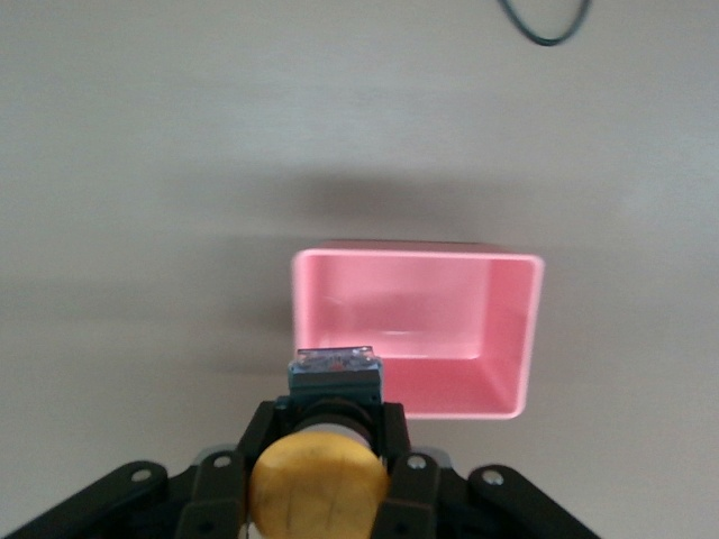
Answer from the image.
[request] The yellow button near column 317, row 489 is how far from the camera in mm? Just the number.
[reply] 111
[request] Camera distance of point column 552, row 506 in mm? Just the number.
[reply] 98
[request] Who is nearer to the camera, point column 140, row 410 or point column 285, row 65?
[reply] point column 285, row 65
[request] Measured from the camera, is the pink tray near column 416, row 330 farther than point column 199, row 92? Answer yes or no.
[reply] Yes
[request] Is point column 690, row 504 farther from the camera than point column 481, row 106? Answer yes or no.
[reply] Yes
[request] Depth to point column 478, row 355, please. (Unit: mm) Just the number.
[reply] 339
